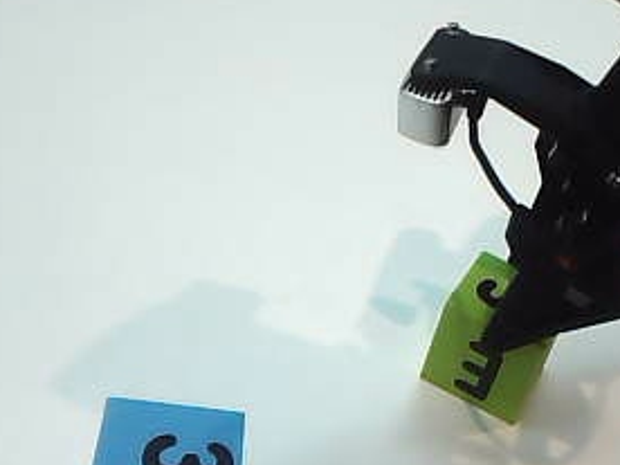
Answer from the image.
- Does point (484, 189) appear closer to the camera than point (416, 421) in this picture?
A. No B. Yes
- A. No
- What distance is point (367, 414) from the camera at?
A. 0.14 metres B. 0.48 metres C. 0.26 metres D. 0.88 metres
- B. 0.48 metres
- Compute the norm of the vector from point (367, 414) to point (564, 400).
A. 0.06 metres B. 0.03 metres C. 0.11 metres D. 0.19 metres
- C. 0.11 metres
